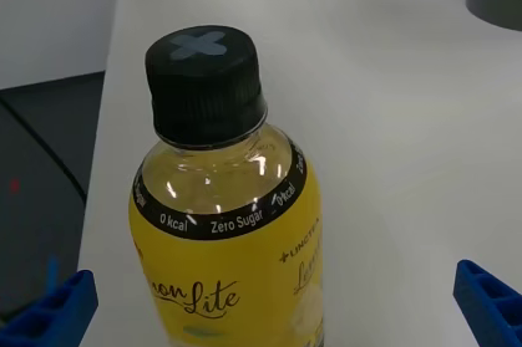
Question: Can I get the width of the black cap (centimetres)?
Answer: 2.8

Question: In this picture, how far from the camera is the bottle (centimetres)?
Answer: 13.5

